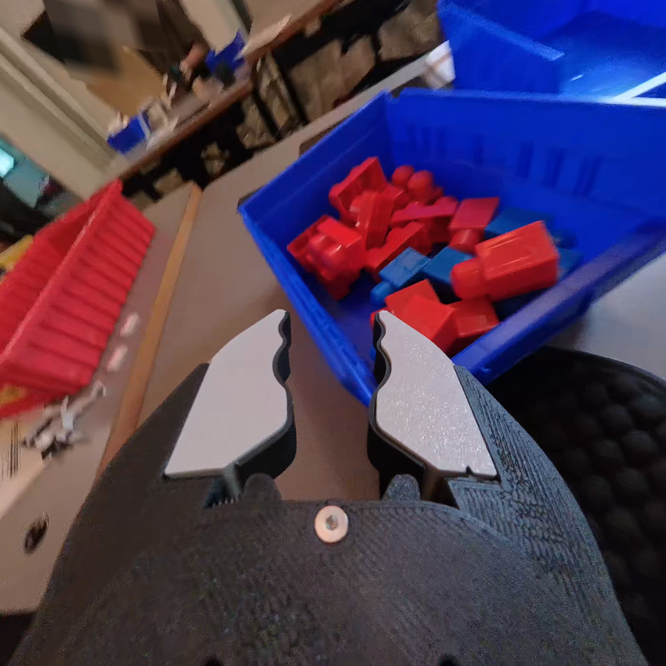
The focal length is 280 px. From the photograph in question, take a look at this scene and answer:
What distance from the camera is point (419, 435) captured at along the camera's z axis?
7.0 cm

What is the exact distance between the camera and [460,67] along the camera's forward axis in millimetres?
377

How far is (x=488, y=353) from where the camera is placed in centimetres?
15.4

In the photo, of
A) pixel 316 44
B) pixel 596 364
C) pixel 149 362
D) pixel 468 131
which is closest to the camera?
pixel 596 364

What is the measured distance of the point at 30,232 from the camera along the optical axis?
251.3cm

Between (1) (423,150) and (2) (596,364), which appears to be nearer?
(2) (596,364)

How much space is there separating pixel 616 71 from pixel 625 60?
1.9cm

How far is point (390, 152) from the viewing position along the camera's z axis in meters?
0.343

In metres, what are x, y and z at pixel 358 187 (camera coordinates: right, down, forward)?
(0.029, -0.165, 0.316)

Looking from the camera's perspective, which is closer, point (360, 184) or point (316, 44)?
point (360, 184)

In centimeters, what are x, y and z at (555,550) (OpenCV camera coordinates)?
(4.0, 3.9, 5.0)

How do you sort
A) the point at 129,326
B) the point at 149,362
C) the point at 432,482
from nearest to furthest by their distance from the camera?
the point at 432,482 < the point at 149,362 < the point at 129,326

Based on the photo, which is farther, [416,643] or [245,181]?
[245,181]

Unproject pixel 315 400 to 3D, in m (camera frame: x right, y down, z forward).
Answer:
(-0.017, 0.067, 0.278)

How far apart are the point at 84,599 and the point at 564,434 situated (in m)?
0.222

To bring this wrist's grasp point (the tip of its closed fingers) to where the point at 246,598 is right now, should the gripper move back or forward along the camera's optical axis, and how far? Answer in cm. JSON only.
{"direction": "back", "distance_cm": 10.3}

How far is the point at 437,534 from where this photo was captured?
0.159 ft

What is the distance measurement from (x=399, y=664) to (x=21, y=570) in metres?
0.481

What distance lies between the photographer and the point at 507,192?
0.239 metres

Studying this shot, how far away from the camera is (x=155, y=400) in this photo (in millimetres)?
382

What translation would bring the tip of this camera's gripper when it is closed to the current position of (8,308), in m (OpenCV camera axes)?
(-0.628, -0.039, 0.397)

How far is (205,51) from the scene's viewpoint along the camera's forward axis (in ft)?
5.936

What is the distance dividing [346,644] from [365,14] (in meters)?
2.056

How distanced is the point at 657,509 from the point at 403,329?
16.6 cm

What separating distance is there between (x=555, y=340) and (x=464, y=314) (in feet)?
0.263

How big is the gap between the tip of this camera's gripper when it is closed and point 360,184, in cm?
23.6

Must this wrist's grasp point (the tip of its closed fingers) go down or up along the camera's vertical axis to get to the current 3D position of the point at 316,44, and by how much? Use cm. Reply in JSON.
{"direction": "up", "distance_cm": 139.8}
